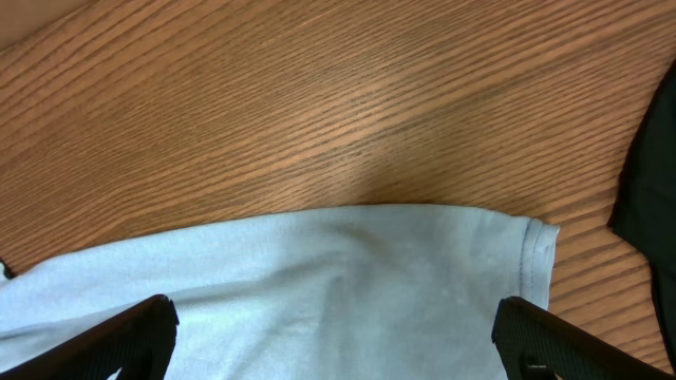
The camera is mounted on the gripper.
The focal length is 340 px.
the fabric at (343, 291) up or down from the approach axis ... Down.
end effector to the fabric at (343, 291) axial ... 11 centimetres.
